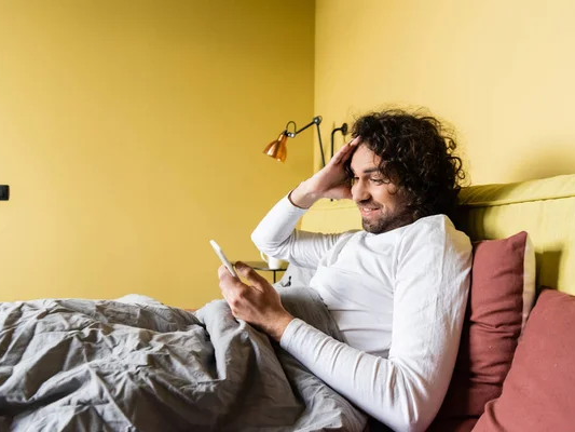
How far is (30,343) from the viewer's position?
0.73 metres

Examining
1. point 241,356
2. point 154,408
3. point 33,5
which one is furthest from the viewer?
point 33,5

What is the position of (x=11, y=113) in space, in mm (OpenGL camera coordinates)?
(-1497, 552, -2511)

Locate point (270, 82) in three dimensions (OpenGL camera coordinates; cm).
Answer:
(-11, 82, -286)

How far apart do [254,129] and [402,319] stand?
2.17 m

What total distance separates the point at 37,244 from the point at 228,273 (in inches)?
78.8

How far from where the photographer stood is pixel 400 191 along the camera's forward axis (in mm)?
1095

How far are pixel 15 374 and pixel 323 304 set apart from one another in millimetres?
586

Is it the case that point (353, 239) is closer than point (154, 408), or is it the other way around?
point (154, 408)

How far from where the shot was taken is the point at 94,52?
262 cm

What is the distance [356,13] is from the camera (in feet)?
7.28

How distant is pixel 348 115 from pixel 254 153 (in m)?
0.72

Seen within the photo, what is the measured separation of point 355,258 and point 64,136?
2119mm

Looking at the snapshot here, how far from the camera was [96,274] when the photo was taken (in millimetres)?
2612

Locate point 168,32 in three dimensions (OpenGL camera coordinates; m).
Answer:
(-0.69, 1.07, -2.72)

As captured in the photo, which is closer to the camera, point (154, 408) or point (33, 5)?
point (154, 408)

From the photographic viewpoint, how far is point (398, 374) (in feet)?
2.48

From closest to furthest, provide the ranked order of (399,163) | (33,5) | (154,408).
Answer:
(154,408), (399,163), (33,5)

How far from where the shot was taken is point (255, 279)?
0.95m

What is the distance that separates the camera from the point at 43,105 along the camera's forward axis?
255 cm

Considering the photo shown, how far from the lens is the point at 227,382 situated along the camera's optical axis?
692mm

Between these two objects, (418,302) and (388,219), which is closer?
(418,302)

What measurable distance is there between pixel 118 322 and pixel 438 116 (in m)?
1.12
